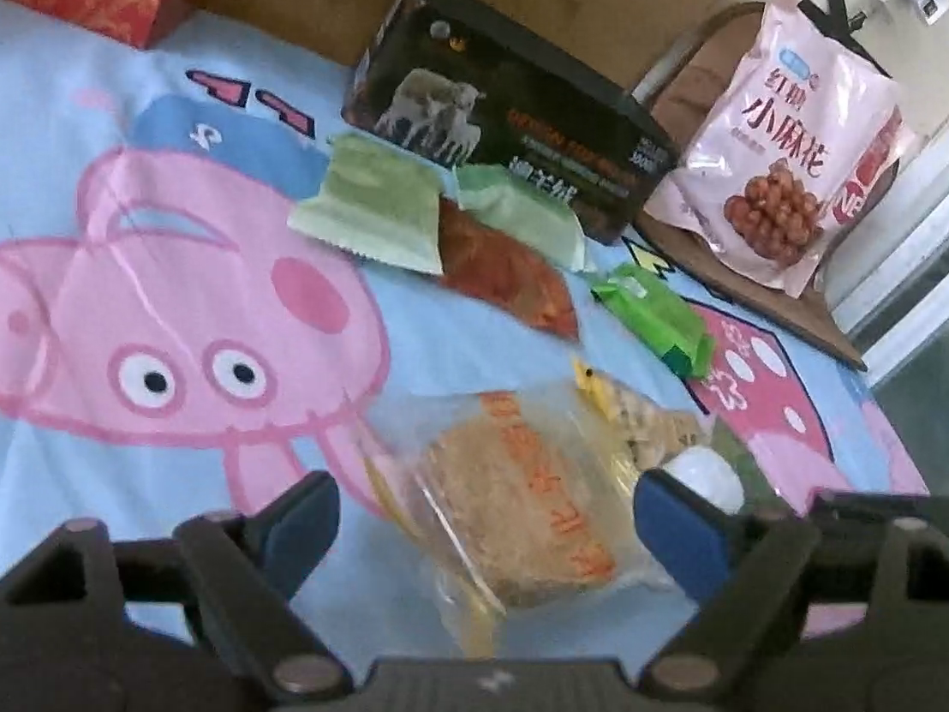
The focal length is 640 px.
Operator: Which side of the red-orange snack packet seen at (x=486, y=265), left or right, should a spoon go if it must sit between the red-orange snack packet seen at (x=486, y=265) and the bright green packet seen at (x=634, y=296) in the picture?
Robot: Right
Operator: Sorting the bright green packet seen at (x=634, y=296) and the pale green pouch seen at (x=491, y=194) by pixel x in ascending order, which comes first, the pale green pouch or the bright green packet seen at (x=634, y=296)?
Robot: The pale green pouch
